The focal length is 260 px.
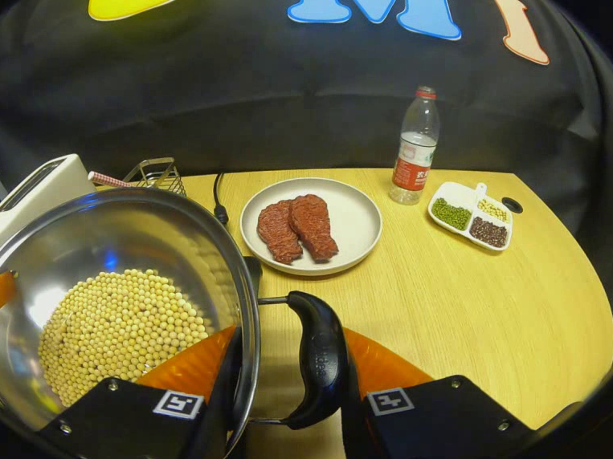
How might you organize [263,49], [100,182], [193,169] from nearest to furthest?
1. [100,182]
2. [263,49]
3. [193,169]

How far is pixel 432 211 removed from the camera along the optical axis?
40.2cm

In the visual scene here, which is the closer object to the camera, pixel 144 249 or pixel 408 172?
pixel 144 249

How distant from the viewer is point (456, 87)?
0.399 meters

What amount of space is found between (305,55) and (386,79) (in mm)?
162

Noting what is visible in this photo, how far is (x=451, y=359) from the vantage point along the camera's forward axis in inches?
8.91

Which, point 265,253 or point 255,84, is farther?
point 255,84

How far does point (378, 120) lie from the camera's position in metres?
0.467

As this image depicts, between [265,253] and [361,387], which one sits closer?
[361,387]

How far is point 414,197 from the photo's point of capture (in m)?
0.428

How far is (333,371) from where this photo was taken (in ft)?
0.302

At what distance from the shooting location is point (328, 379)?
3.48 inches

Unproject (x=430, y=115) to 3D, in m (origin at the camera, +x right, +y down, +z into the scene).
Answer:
(0.198, -0.196, 0.331)

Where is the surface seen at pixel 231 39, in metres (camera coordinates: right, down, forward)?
(-0.120, -0.382, 0.322)

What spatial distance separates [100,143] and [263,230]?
438mm

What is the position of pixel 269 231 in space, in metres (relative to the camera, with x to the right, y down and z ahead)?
(-0.050, 0.003, 0.347)

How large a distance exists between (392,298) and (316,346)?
0.226 m

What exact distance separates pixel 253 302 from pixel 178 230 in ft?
0.322

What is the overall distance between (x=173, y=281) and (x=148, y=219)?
0.205 ft

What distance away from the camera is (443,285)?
0.308 metres

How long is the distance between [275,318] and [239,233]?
165mm

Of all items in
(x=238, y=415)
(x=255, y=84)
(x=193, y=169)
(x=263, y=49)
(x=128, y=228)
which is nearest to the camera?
(x=238, y=415)

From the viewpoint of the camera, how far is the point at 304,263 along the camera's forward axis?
341mm
